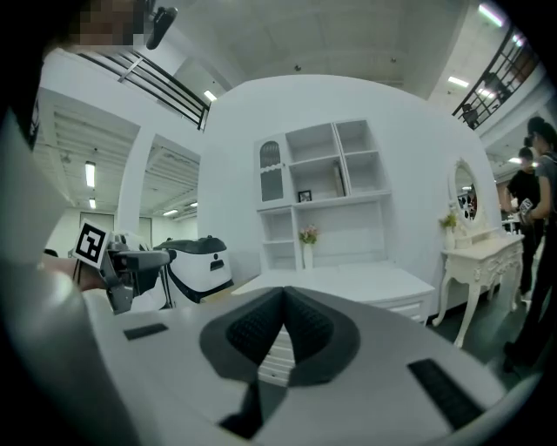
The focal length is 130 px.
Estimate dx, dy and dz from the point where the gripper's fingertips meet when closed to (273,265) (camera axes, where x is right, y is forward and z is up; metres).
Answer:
(-0.076, 1.049, -0.334)

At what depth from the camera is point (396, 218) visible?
0.708 meters

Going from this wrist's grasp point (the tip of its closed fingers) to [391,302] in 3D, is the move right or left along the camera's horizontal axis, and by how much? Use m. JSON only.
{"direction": "right", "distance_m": 0.453}

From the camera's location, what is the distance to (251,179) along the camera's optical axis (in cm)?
133.8

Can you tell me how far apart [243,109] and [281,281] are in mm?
2204

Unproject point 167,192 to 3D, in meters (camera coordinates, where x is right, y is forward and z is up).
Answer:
(-3.248, 2.952, 0.861)

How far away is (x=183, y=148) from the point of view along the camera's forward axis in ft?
4.714

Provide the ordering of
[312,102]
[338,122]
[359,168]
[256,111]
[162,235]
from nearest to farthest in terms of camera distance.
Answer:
[338,122] < [359,168] < [312,102] < [256,111] < [162,235]

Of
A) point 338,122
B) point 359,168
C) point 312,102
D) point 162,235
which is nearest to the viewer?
point 338,122

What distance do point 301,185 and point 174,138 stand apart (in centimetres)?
178.0

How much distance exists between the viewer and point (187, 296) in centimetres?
76.0

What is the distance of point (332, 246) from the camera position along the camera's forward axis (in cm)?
105.4

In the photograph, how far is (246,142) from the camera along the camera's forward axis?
4.612ft

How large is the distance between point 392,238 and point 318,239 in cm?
58.2

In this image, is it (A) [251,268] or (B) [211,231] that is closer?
(A) [251,268]

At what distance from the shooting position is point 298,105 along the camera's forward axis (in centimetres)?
122.5

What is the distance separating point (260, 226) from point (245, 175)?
68.2cm

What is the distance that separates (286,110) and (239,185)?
1.061m

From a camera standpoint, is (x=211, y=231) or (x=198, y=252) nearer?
(x=198, y=252)

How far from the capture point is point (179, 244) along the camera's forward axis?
2.854 feet

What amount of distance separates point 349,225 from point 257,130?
146.3cm

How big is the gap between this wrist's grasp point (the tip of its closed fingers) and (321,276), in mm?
817

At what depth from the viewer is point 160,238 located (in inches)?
182.65

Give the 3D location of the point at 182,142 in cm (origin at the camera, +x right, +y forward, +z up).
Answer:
(-138.9, 138.6, 111.0)

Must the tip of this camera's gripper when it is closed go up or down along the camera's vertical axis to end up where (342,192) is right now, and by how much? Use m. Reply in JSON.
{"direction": "up", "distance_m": 0.275}

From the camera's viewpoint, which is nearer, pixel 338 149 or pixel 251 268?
pixel 338 149

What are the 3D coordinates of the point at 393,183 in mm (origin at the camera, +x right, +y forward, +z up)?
(937, 891, 332)
